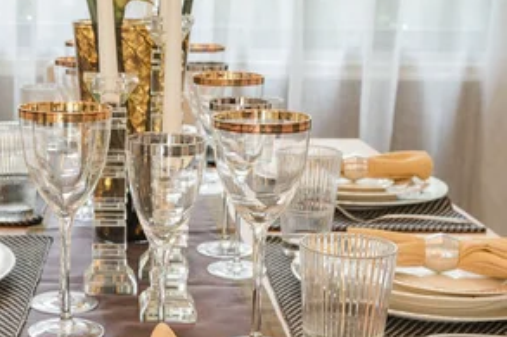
From where the picture was taken, the stemmed wine glass seen at [260, 194] is about 1.6 meters away.
